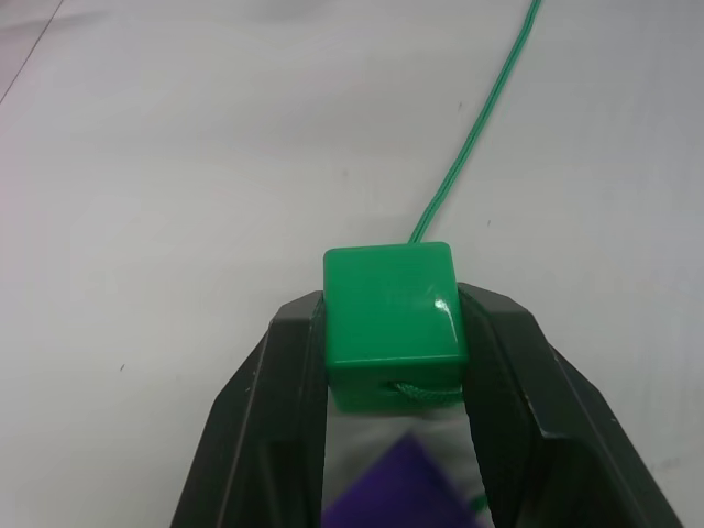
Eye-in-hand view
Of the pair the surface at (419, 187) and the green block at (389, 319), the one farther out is the surface at (419, 187).
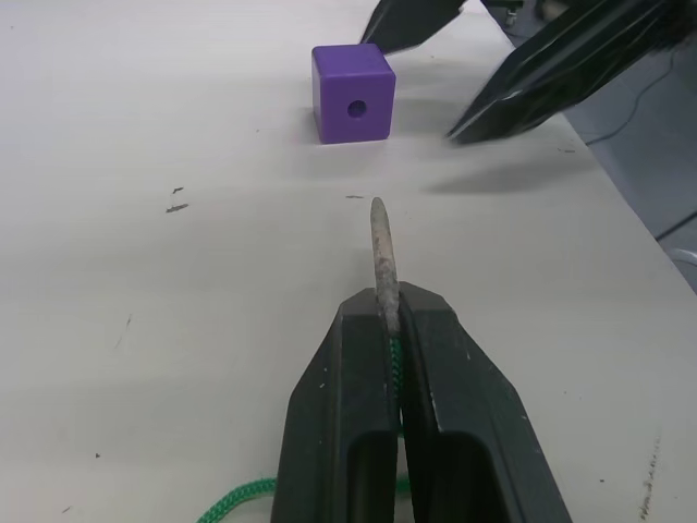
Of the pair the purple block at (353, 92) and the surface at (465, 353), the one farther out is the purple block at (353, 92).
